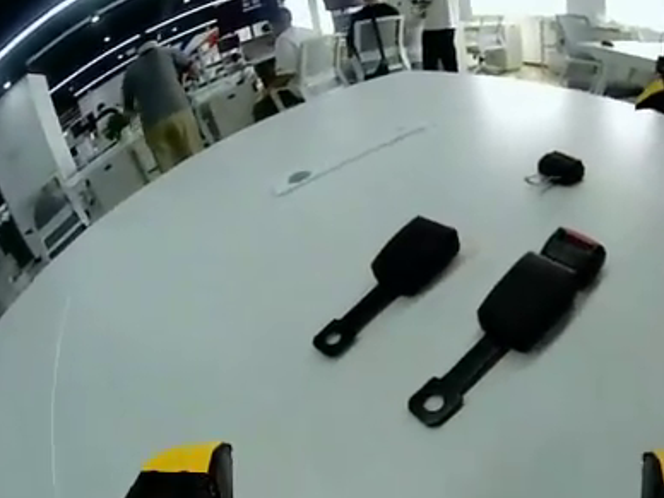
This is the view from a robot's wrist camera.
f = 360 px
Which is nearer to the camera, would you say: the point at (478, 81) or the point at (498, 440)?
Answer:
The point at (498, 440).
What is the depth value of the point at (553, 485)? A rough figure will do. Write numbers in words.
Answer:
One hundred forty-seven millimetres.
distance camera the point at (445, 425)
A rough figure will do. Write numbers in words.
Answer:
Two hundred five millimetres.
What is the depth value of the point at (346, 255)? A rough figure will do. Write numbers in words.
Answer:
Three hundred seventy-seven millimetres.
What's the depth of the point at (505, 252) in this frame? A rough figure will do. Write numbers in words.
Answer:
Three hundred eleven millimetres.
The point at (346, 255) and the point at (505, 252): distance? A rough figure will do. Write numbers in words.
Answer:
One hundred sixty-one millimetres.
